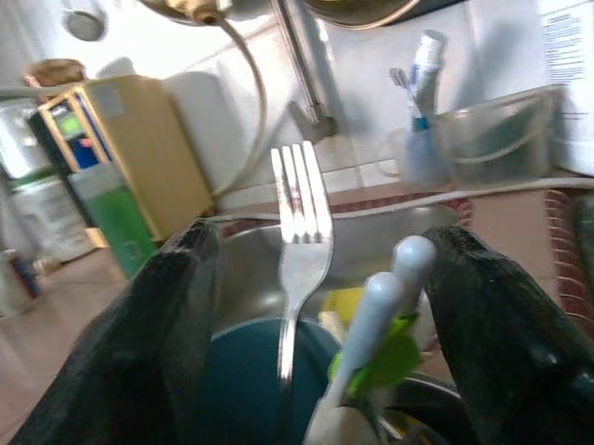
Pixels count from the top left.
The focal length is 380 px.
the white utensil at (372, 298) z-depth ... 7 cm.
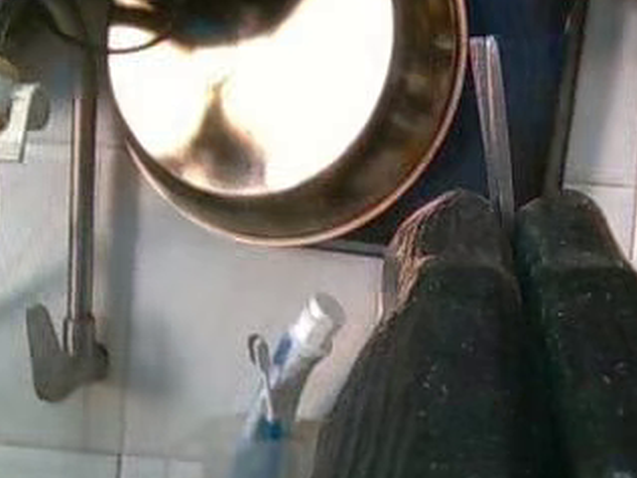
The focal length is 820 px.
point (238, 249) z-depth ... 63 cm.
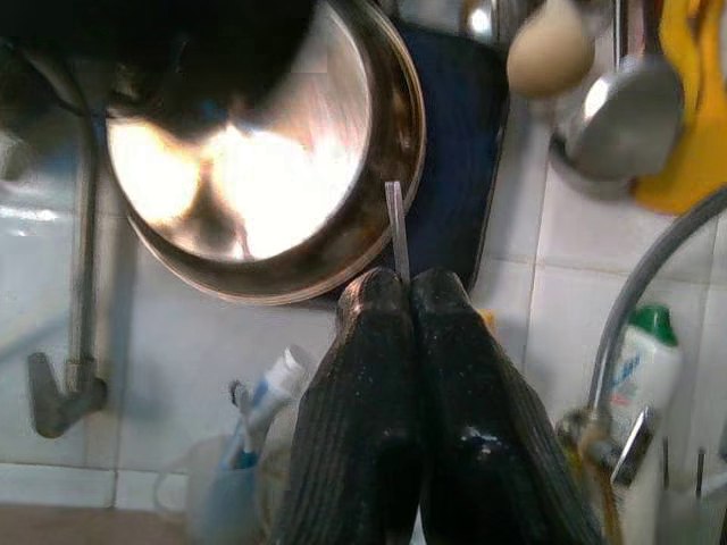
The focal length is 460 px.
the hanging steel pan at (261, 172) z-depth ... 34 cm.
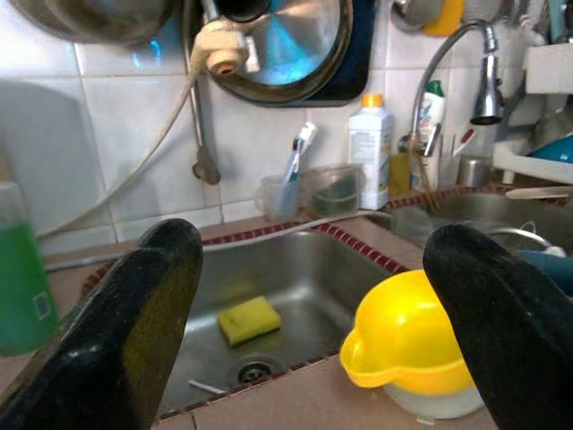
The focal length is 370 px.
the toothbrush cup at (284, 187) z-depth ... 67 cm.
